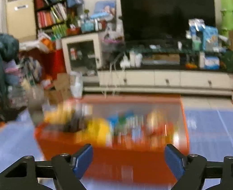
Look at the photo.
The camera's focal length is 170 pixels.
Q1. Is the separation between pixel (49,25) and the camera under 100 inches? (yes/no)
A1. yes

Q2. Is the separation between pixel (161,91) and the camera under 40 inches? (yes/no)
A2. no

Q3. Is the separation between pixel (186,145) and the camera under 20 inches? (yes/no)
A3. yes

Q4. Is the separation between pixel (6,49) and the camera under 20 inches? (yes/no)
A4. no

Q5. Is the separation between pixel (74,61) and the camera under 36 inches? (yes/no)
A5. no

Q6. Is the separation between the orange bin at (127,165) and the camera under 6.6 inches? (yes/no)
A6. no

